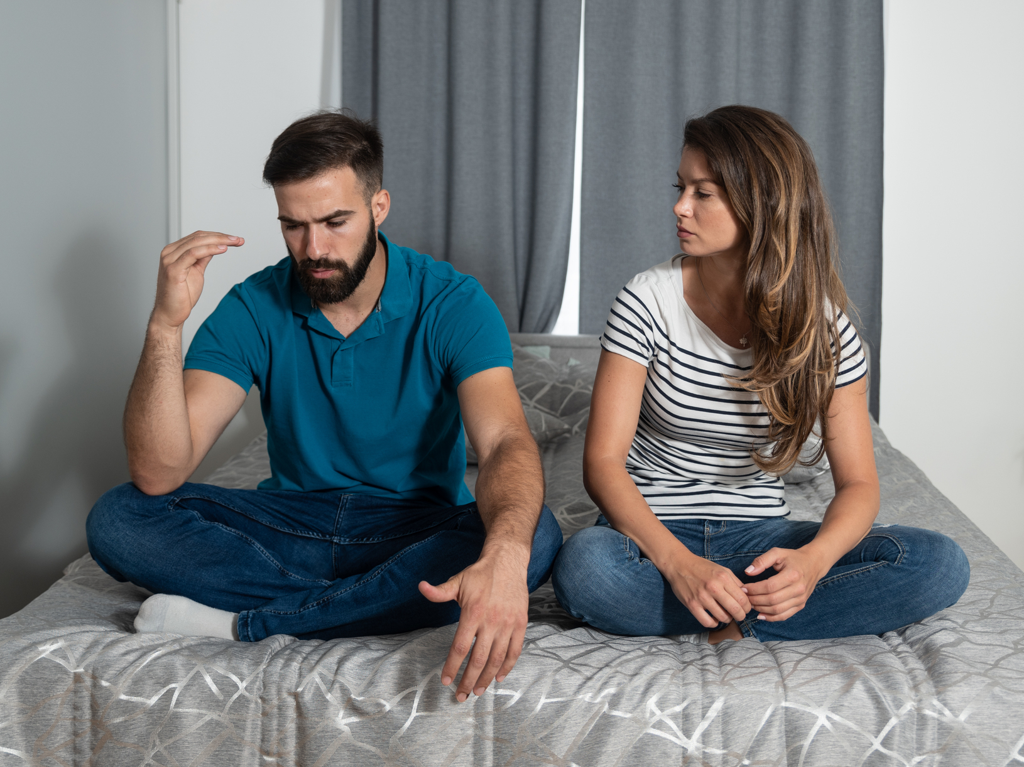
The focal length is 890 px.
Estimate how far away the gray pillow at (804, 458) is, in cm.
201.2
